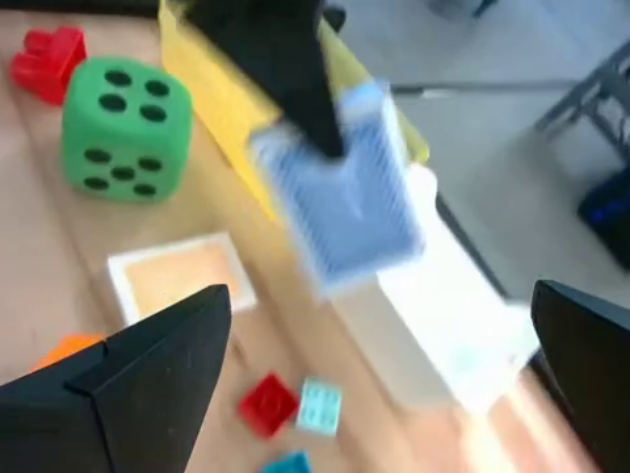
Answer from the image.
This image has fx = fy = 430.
- what depth is point (256, 78) at
- 6.7 inches
- Give me the depth of point (158, 171).
- 12.9 inches
- I need to know which of point (540, 206) and point (387, 325) is farther from the camera.
- point (540, 206)
